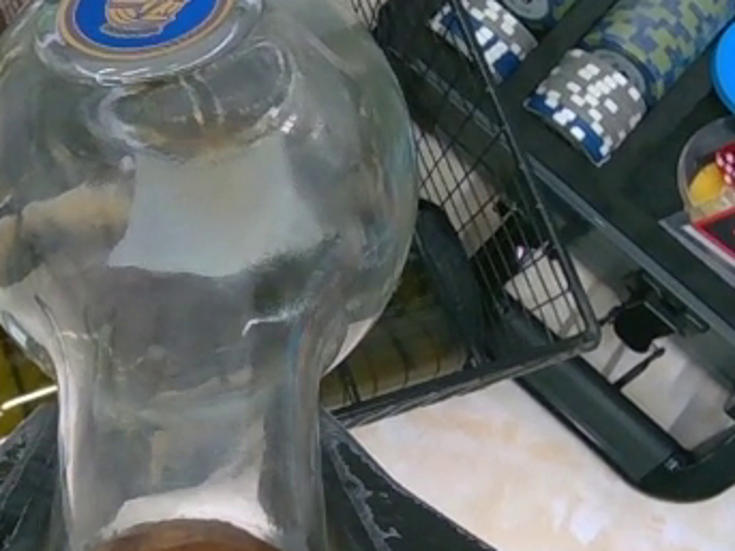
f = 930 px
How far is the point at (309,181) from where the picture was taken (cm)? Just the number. 14.0
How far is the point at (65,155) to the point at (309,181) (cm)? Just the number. 3.8
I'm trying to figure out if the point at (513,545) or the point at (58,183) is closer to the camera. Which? point at (58,183)
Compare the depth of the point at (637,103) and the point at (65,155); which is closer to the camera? point at (65,155)
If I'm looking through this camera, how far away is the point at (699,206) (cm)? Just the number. 39.7
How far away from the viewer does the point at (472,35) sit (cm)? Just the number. 35.8
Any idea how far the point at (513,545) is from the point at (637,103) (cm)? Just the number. 19.0
